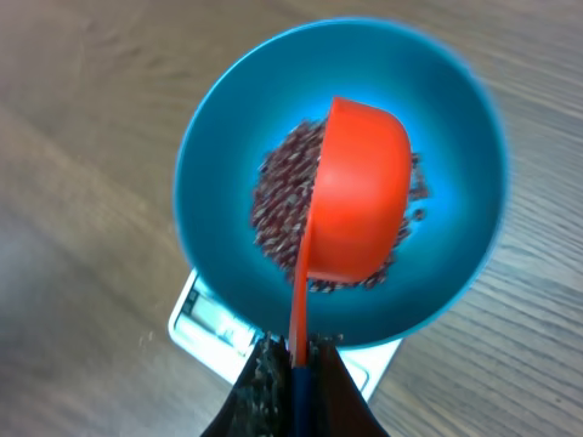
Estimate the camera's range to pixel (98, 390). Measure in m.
0.33 m.
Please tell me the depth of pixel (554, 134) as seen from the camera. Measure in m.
0.26 m.
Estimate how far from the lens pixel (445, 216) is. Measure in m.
0.22 m.
